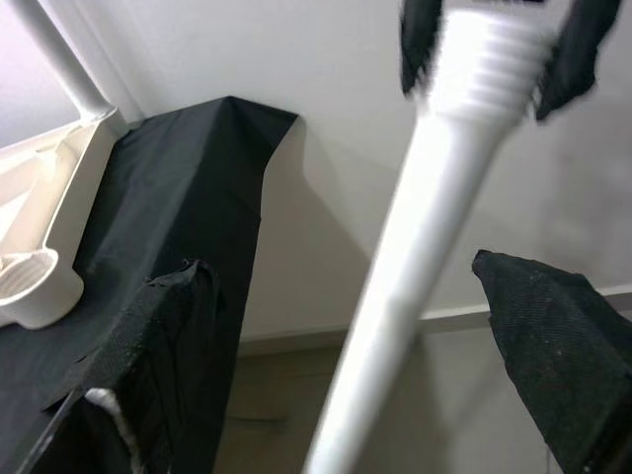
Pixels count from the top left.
**distance camera pixel column 573, row 355
(Unit: millimetres)**
68 mm

**distance from camera to pixel column 32, row 322, in millimetres?**
304 mm

**Looking at this photo, is pixel column 82, row 345 or pixel column 118, row 232 farther from where the picture was taken?**
Pixel column 118, row 232

**Which is farther from the spot the photo was taken from, pixel column 145, row 419 or pixel column 197, row 100?**
Pixel column 197, row 100

**depth from camera for pixel column 519, row 279
(Unit: millimetres)**
86 mm

**Kindly provide the distance between pixel column 573, row 355 and pixel column 82, row 345. (Unit: millimetres)**
308 mm

**Quick check: how far is pixel column 145, row 419 from pixel column 519, row 279, in millimetres?**
77 mm

